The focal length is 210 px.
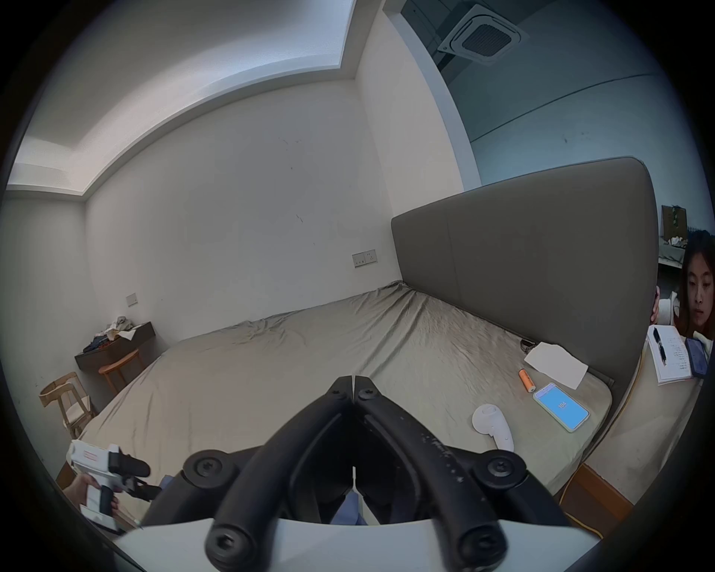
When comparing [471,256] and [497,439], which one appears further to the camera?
[471,256]

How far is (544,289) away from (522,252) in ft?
0.408

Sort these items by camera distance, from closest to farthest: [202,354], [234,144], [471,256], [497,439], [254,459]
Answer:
[254,459] → [497,439] → [471,256] → [202,354] → [234,144]

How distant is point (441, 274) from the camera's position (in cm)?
100.0

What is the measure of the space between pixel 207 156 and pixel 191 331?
1449 millimetres

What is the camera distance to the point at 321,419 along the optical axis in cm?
6.9

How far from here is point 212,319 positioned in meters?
1.427

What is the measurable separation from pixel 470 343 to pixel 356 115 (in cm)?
178.6

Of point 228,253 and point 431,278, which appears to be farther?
point 228,253

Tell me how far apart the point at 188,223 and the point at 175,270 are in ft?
1.276

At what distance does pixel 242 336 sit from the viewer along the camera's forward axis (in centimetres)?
122.1

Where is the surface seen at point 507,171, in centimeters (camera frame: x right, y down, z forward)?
(373.9, -287.9, 389.8)

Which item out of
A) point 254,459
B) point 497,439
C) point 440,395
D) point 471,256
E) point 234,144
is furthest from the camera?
point 234,144

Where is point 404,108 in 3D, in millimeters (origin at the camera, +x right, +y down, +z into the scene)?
(257, -985, 882)

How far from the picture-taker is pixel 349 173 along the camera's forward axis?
4.738 feet

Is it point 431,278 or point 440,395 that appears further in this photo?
point 431,278

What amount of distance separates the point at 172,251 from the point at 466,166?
205.2 cm

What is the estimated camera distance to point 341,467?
71 millimetres

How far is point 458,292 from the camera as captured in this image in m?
0.885

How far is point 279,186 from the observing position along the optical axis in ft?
4.490

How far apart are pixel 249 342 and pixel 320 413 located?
1.231 meters

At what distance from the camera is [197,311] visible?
1.389 metres

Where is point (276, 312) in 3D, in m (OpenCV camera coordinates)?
(-0.614, 0.197, 1.522)
